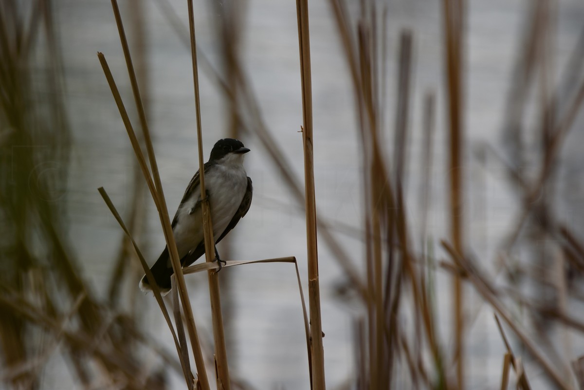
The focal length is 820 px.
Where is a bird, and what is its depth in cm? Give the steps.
Position in the image: (221, 207)
Opposite edges: (146, 291), (245, 146)
Apparent size = sqrt((245 - 146)**2 + (291 - 146)**2) = 176 px
Actual size ~ 19.0 cm
Depth = focal length * actual size / apparent size = 820 * 19.0 / 176 = 88.5 cm
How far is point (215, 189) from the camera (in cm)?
87.7
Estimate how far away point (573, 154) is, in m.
0.996
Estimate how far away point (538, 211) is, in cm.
92.1
